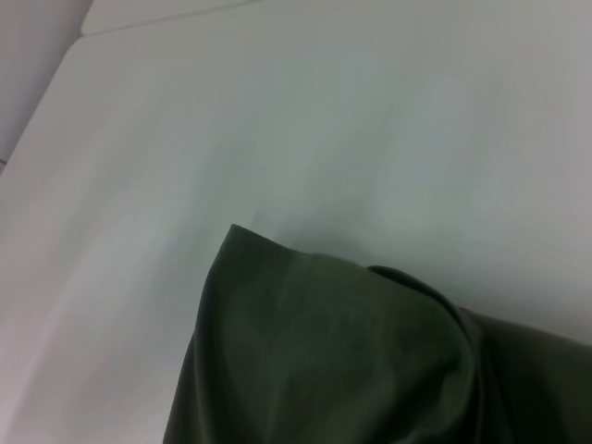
Along the camera's viewing axis, the point at (62, 92) is 741 millimeters out.
The point at (127, 358) sits 440 millimeters from the camera.
In camera coordinates, the point at (215, 158) has a depth of 493 millimeters.
Between the point at (254, 174) and the point at (62, 92), the distance is 419 millimeters.
Relative to the camera, the point at (118, 300) sits at a depth of 480 millimeters.
Relative to the camera, the point at (254, 174) sits at a depth of 453 millimeters.
The segment joining the point at (127, 358) and the point at (118, 300) has a length of 59 millimeters.
